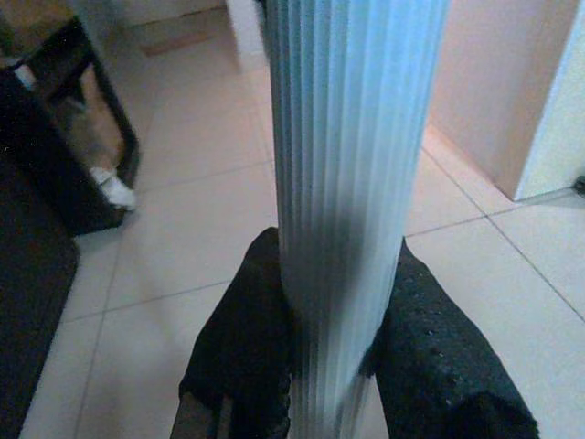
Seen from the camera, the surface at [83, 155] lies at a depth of 112.6cm.
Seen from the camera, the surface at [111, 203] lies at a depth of 109.5cm.
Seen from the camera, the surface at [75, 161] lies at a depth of 97.1cm.
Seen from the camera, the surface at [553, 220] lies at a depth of 91.9cm.
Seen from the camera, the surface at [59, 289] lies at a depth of 95.0cm.
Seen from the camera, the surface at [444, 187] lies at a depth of 107.3cm.
